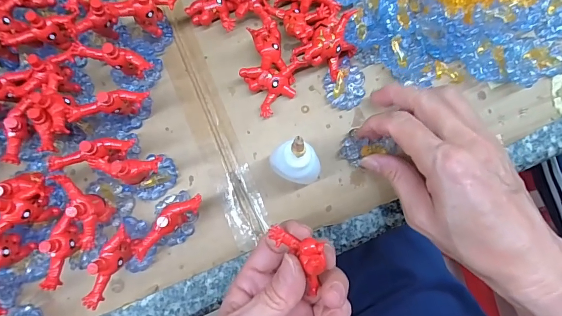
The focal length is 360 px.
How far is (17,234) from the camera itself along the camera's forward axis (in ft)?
0.816

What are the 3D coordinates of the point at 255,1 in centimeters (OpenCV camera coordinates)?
(-1.9, -11.9, 27.2)

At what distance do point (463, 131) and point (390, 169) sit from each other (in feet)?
0.168

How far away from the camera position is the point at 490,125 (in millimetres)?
273

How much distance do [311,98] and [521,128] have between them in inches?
6.35

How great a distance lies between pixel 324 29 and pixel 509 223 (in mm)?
178

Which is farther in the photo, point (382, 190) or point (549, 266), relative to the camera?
point (382, 190)

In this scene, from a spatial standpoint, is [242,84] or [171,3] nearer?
[171,3]

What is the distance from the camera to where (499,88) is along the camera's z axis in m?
0.275

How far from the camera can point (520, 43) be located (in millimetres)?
263

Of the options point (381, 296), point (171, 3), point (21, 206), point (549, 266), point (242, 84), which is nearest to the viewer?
point (549, 266)

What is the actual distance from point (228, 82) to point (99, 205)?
128 millimetres

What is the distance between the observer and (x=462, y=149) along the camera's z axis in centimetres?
19.8

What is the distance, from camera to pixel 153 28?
0.862ft

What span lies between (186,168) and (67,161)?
0.253ft

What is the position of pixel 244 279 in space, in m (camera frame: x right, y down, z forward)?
(-0.023, 0.078, 0.230)

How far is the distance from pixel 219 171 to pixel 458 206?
16.1cm

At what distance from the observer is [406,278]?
369mm

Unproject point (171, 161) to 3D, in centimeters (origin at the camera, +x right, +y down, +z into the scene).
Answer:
(-8.2, 0.3, 26.6)

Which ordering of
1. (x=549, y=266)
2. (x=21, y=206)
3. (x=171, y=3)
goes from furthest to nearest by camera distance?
(x=171, y=3) > (x=21, y=206) > (x=549, y=266)

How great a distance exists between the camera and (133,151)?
0.267 meters

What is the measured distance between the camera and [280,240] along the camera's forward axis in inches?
8.01
